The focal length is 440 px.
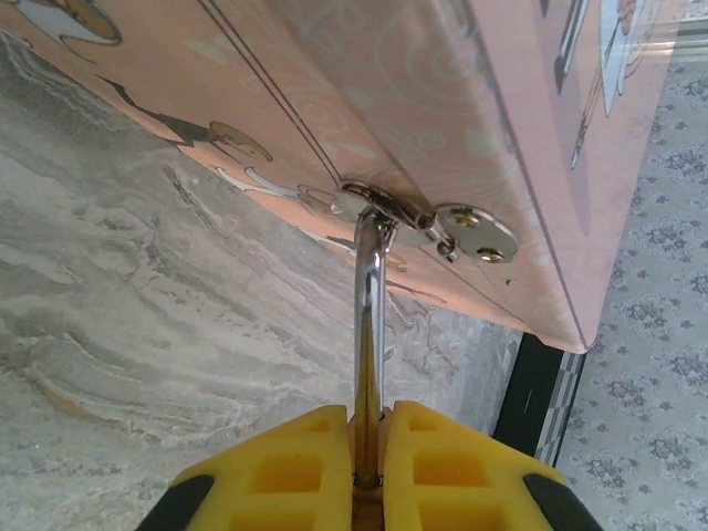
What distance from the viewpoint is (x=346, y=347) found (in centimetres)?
18.7

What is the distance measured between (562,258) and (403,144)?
2.03 inches

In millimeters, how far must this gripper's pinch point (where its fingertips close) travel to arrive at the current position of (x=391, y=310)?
120

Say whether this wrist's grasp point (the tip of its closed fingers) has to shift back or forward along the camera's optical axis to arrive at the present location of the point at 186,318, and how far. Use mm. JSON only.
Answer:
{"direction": "forward", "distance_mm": 27}

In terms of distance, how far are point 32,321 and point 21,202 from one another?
25 millimetres

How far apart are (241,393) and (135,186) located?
0.075 m

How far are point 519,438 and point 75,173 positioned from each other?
434mm

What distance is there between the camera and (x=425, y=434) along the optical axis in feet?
0.245

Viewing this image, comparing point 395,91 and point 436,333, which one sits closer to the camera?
point 395,91

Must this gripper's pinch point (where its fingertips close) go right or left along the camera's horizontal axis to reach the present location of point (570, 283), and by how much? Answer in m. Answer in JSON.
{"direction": "right", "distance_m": 0.050}

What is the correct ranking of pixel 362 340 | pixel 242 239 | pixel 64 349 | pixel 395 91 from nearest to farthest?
pixel 395 91, pixel 362 340, pixel 64 349, pixel 242 239

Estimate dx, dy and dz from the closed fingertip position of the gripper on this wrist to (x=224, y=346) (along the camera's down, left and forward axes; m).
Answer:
(-0.010, 0.043, 0.040)

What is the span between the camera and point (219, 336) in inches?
5.15

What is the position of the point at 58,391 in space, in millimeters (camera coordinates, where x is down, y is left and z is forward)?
(28, 68, 97)

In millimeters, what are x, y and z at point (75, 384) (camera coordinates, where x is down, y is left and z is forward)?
(27, 66, 100)

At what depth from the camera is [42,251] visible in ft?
0.291

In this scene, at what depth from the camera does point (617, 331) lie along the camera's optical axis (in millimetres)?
626

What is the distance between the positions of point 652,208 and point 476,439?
28.06 inches

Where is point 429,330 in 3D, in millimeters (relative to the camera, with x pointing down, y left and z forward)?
(37, -41, 253)

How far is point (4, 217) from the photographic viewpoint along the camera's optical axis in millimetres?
83

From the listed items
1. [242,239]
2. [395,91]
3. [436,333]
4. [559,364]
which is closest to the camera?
[395,91]

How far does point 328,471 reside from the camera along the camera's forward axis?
0.210 feet

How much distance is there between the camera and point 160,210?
0.108 meters

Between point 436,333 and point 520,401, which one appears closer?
point 436,333

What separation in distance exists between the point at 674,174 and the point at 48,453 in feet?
2.560

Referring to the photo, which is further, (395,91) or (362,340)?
(362,340)

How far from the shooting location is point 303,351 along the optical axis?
0.164 metres
